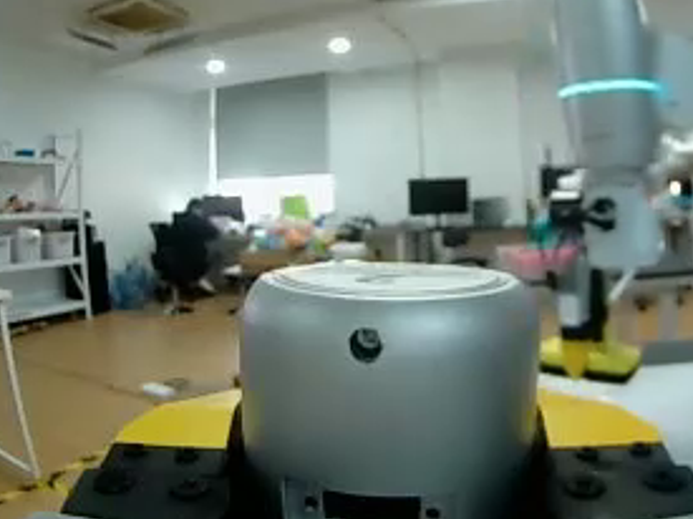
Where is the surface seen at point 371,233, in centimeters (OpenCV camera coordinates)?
(23.7, -24.7, 503.5)

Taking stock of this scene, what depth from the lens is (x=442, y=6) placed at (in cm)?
378.7

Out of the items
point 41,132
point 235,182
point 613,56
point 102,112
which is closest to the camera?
point 613,56

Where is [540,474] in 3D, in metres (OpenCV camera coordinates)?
(0.031, 0.038, 0.081)

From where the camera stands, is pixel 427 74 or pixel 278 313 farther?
pixel 427 74

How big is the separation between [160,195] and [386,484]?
5.945 meters

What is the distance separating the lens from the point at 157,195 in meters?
5.590

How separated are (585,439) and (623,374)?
0.466 meters

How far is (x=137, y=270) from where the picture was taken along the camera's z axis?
17.517 ft

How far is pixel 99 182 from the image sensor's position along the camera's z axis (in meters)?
4.950

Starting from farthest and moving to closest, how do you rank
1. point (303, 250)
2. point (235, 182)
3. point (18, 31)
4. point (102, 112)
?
point (235, 182) → point (102, 112) → point (18, 31) → point (303, 250)

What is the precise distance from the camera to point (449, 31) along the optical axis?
434.9 cm

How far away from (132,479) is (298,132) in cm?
555.8

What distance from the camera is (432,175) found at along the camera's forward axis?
5067 mm

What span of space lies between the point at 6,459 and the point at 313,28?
390.6 centimetres

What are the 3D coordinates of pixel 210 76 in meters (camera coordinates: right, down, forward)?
(-1.490, -1.902, 5.352)

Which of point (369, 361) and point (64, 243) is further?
point (64, 243)

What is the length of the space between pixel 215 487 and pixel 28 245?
4784 millimetres

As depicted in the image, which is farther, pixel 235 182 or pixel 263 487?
pixel 235 182

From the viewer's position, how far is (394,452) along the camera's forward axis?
7.5 cm

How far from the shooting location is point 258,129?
558.4cm

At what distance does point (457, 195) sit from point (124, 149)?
3407 millimetres

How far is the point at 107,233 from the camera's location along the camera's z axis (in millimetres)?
5065
